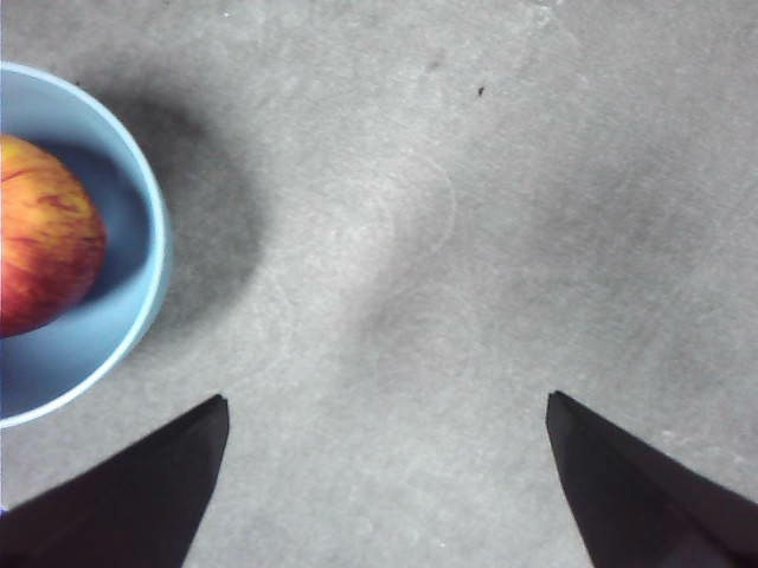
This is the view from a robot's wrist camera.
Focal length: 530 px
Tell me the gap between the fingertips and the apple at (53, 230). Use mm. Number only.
129
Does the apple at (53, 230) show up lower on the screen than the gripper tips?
no
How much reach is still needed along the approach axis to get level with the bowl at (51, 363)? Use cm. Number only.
7.1
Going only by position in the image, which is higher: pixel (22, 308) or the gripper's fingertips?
pixel (22, 308)
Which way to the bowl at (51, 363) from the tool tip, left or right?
left
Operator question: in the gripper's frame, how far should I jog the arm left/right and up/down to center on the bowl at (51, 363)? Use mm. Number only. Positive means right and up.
[-126, -28]
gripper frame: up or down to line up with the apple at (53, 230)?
up
